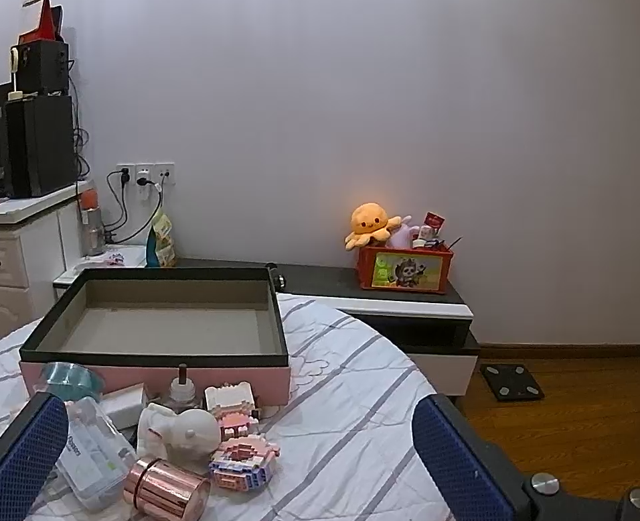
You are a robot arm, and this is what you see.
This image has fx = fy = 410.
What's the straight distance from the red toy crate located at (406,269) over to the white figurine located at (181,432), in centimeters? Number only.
123.0
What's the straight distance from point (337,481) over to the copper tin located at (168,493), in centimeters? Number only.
13.9
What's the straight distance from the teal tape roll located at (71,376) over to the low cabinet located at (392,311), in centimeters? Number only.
110.6
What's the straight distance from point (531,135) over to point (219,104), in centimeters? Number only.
126.1
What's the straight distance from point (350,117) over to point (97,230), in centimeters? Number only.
107.5
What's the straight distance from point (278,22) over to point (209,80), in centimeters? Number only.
34.4
